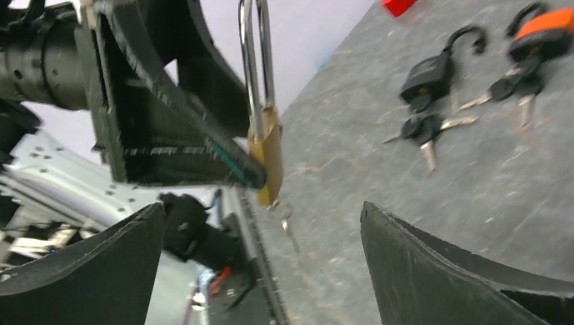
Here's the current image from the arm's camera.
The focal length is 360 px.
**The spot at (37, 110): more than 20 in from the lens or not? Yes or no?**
Yes.

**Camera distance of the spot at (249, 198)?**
About 26.0 in.

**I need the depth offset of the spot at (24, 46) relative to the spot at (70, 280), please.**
The spot at (24, 46) sits 4.9 in further back.

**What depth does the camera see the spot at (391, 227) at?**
Estimated at 4.5 in.

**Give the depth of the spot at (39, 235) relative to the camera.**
Around 47.6 in.

